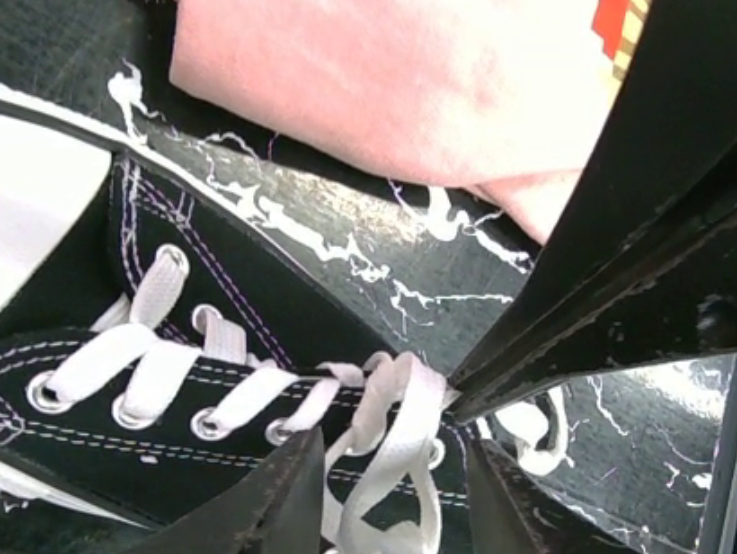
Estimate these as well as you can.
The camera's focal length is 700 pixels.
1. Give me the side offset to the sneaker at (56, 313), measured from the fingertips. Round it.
7 cm to the left
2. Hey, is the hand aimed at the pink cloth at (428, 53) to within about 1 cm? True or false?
False
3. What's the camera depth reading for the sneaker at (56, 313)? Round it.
Approximately 15 cm
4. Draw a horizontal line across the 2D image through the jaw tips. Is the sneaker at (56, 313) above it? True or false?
True
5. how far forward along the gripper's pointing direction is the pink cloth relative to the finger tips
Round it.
Approximately 14 cm
